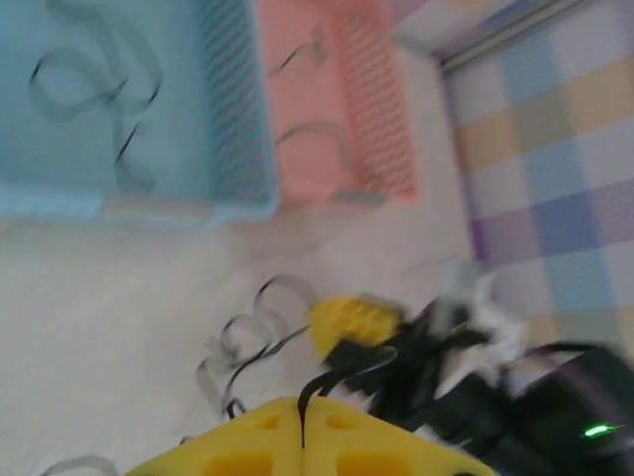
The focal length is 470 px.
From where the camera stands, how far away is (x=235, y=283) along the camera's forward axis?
0.442 metres

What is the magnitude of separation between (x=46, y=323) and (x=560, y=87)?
2.549ft

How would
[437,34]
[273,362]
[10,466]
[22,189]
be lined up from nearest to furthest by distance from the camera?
[22,189]
[10,466]
[273,362]
[437,34]

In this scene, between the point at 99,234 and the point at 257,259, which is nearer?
the point at 99,234

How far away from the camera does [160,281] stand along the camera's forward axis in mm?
390

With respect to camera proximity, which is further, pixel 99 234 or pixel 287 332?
pixel 287 332

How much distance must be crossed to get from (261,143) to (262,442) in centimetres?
34.9

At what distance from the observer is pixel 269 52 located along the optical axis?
536 mm

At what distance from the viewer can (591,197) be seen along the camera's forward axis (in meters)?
0.720

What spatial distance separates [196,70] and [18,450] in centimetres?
35.2

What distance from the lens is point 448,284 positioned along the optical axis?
0.298 metres

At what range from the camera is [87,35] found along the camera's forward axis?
0.389 m

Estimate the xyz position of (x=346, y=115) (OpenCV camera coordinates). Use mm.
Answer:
(37, -155, 606)

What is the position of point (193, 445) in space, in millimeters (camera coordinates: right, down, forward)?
(-19, 32, 71)

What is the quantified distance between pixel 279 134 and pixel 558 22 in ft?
1.755

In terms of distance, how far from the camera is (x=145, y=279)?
1.253 feet

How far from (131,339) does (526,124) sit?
703mm

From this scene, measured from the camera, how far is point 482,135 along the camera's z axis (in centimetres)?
84.4

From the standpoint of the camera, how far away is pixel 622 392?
0.280 m

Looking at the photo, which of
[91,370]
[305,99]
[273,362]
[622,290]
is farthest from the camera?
[622,290]

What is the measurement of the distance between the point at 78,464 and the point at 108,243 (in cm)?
16.1

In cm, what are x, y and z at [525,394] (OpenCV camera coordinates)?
(14.0, 10.5, 31.8)
